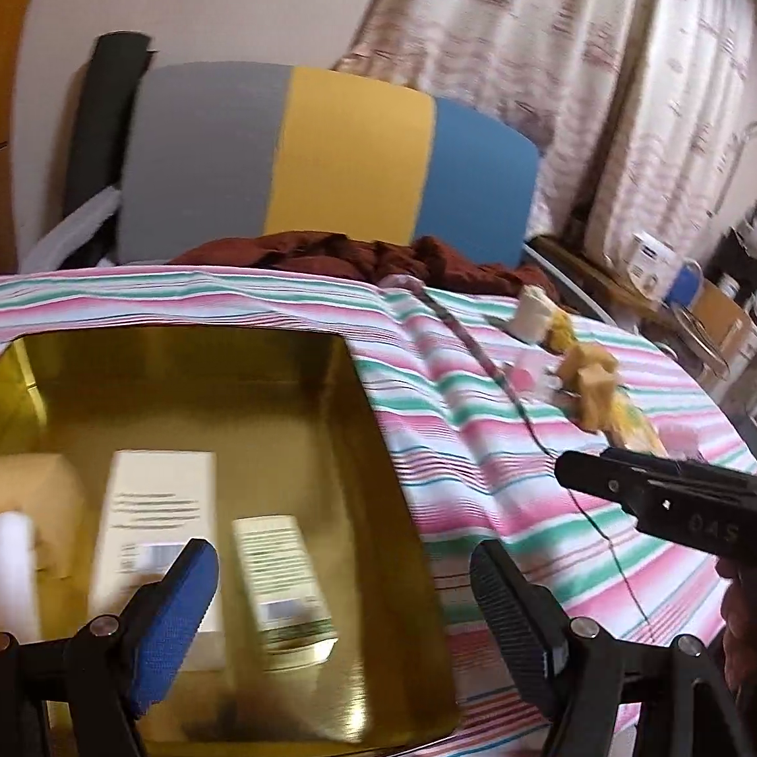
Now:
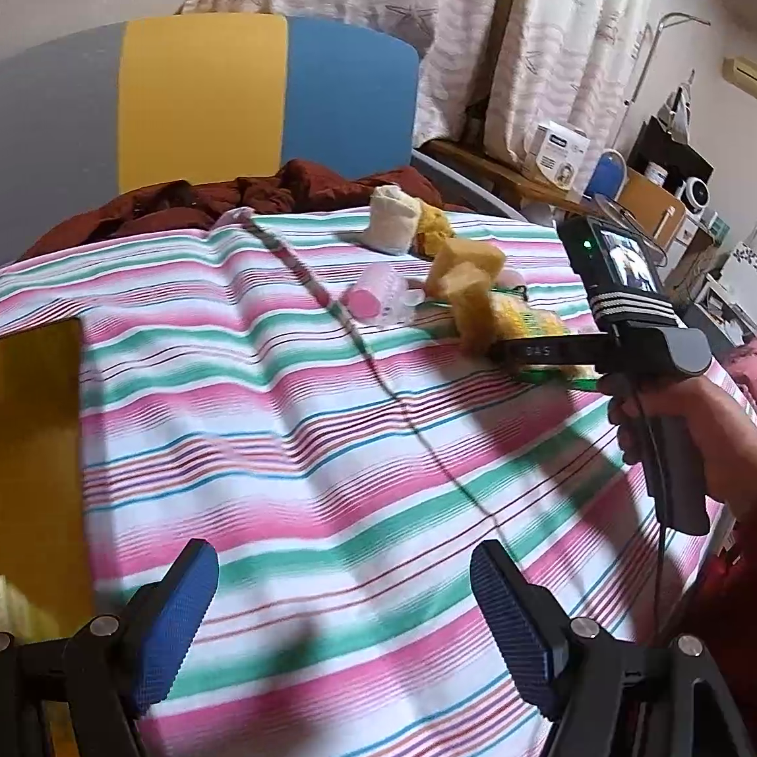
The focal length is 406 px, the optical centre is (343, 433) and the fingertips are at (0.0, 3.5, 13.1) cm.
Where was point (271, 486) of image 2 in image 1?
[475, 494]
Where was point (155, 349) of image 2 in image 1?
[376, 377]
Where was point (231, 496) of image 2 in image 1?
[456, 494]
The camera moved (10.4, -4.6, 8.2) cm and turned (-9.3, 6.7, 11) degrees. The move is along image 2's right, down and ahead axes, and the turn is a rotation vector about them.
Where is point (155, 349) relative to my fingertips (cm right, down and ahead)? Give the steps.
In image 1: (376, 377)
Lens distortion: too large to triangulate
Estimated depth ~ 25.3 cm
Right of the camera ~ -12.9 cm
Down from the camera ~ -5.7 cm
From the fingertips = (right, down, depth) - fingertips = (-12.9, -5.7, 25.3) - (0.0, 3.5, 13.1) = (-12.9, -9.2, 12.2) cm
Between the fingers? no
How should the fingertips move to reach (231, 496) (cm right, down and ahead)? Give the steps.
In image 1: (456, 494)
Lens distortion: small
Without the rotation = (456, 494) rotated by (9.3, -6.7, -11) degrees = (409, 410)
Disparity in x = 409 - 231 = 178 px
Pixels from centre = 409 - 343 = 66 px
Depth = (focal length * move right - pixels from centre * move ahead) / disparity = (406 * 10.4 - 66 * 8.2) / 178 = (4222.4 - 541.2) / 178 = 3681.2 / 178 = 20.7 cm
Right of the camera ~ -5.9 cm
Down from the camera ~ 3.3 cm
From the fingertips = (right, down, depth) - fingertips = (-5.9, 3.3, 20.7) - (0.0, 3.5, 13.1) = (-5.9, -0.2, 7.6) cm
Between the fingers? no
